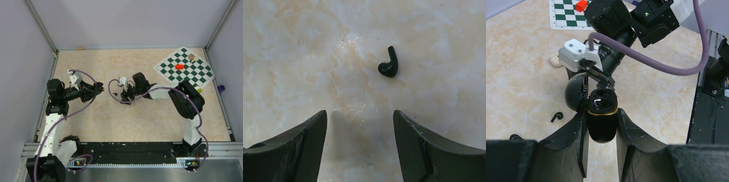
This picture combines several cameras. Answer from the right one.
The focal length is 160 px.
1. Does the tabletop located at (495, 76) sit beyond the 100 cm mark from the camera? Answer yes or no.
no
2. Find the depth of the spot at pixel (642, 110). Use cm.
approximately 44.3 cm
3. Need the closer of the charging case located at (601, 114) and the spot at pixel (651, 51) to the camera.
the charging case located at (601, 114)
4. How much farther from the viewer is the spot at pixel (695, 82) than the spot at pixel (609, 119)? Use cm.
approximately 43.6 cm
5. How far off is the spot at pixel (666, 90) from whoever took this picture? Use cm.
approximately 50.4 cm
